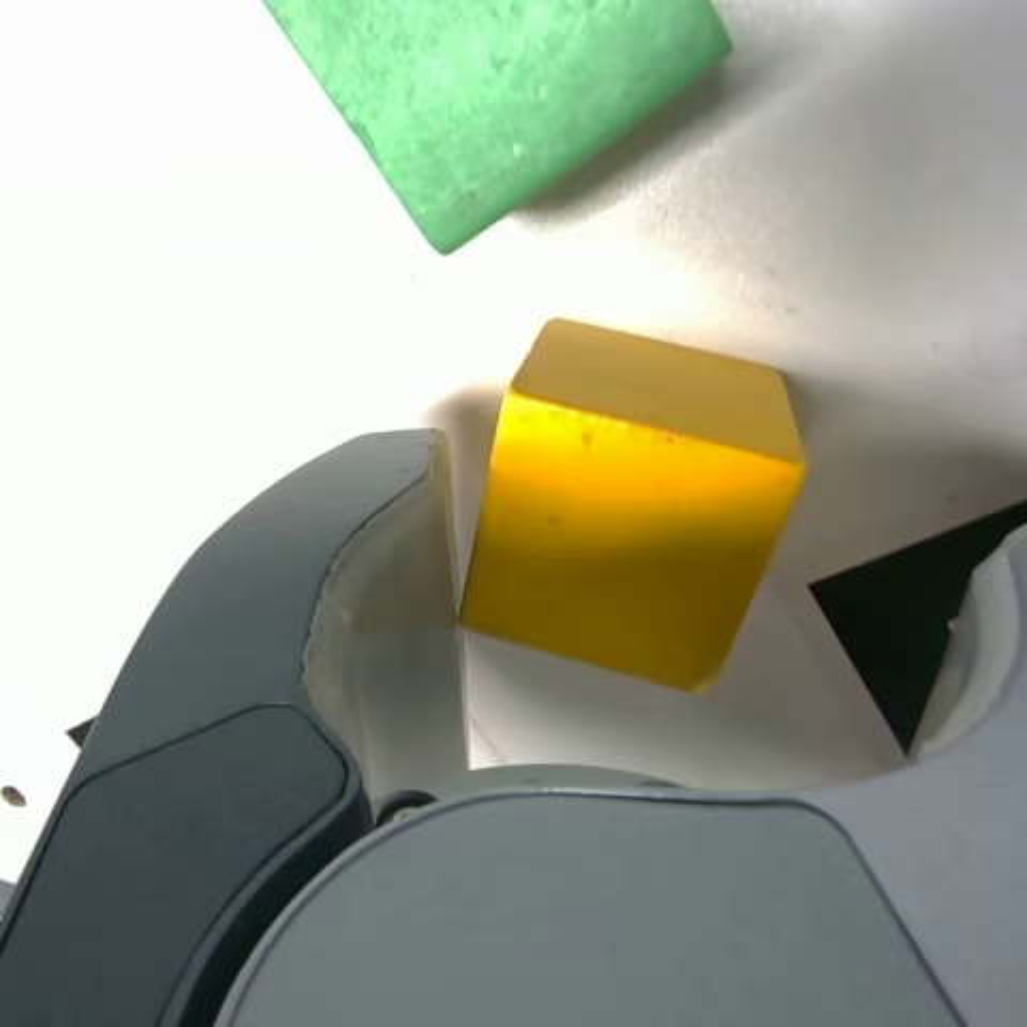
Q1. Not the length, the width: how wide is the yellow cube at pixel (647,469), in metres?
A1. It measures about 0.039 m.

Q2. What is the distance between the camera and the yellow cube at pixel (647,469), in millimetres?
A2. The yellow cube at pixel (647,469) sits about 111 mm away.

